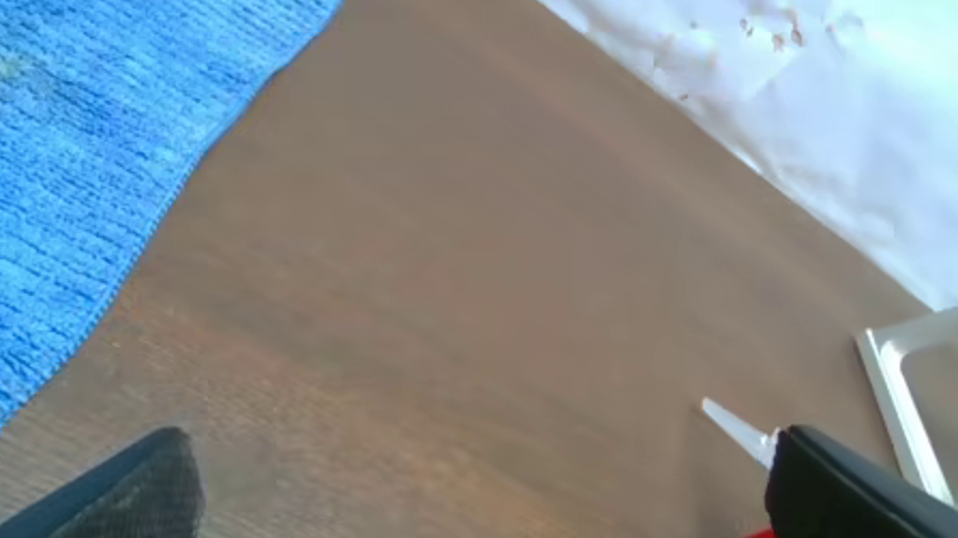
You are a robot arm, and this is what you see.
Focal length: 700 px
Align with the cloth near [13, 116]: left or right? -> Left.
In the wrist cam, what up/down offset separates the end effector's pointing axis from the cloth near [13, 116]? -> 0.3 cm up.
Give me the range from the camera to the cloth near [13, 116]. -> 22.4 cm.
